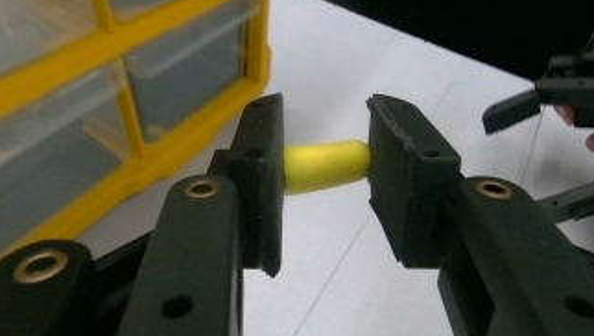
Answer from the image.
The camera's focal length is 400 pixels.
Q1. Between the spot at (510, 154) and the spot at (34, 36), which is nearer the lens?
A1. the spot at (34, 36)

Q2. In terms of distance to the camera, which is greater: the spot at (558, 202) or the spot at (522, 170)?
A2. the spot at (522, 170)

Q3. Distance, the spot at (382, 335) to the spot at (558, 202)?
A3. 132 millimeters

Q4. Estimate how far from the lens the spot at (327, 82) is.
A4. 403 millimeters

